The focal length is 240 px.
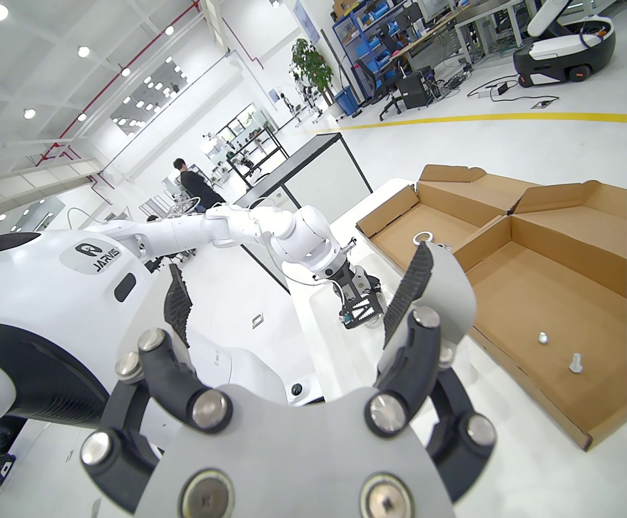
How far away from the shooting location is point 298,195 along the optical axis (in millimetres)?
1127

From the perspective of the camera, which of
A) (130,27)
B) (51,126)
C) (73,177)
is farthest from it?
(73,177)

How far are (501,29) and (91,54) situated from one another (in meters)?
6.411

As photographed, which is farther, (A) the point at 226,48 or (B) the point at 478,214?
(A) the point at 226,48

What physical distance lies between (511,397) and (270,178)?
4.073 feet

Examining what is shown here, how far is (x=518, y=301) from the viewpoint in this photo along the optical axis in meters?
0.384

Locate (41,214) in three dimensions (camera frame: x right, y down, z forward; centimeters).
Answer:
(-580.5, -83.7, 502.6)

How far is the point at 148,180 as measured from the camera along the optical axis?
5.717 m

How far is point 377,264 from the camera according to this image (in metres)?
0.664

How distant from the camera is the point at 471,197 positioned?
21.13 inches

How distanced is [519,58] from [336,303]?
292.9 centimetres

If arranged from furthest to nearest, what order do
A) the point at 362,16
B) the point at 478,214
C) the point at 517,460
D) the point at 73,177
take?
the point at 73,177
the point at 362,16
the point at 478,214
the point at 517,460

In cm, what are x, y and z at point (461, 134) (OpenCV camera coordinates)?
(156.3, -114.0, 219.8)

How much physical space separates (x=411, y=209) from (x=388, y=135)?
310.8 centimetres

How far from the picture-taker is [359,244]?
30.65 inches

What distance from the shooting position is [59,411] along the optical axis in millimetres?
314

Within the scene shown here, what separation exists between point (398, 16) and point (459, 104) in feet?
5.111

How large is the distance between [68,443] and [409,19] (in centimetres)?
665.1

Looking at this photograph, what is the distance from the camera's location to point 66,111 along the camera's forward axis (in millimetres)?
4462

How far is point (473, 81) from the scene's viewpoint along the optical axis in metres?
2.833

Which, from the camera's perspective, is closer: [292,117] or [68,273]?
[68,273]

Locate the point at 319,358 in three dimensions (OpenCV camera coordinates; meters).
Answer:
(0.041, 0.252, 0.552)

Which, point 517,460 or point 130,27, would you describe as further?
point 130,27
